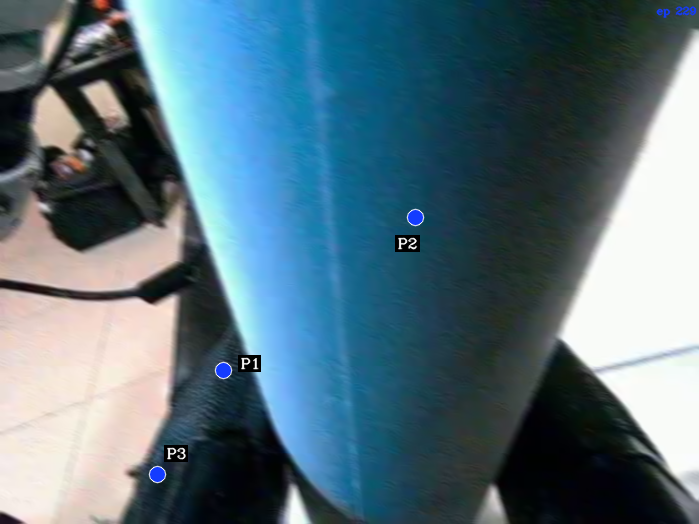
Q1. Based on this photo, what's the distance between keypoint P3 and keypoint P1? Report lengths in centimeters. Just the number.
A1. 1.9

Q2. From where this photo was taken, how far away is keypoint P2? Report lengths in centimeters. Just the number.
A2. 3.7

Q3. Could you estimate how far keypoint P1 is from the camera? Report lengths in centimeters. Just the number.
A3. 7.2

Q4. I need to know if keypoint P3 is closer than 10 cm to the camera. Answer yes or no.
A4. Yes

